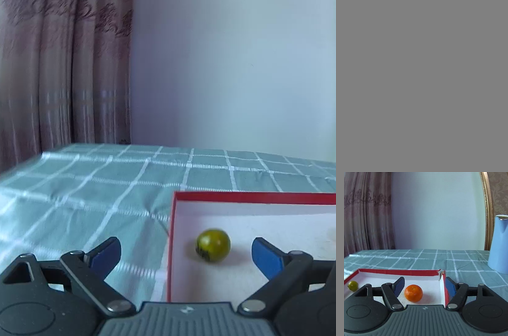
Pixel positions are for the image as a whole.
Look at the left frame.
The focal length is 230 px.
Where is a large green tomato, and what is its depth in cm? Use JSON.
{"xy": [213, 245], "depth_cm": 21.0}
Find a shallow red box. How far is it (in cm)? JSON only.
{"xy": [258, 197], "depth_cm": 30.5}
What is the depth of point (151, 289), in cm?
18.6
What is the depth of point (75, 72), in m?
0.824
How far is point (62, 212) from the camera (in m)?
0.288
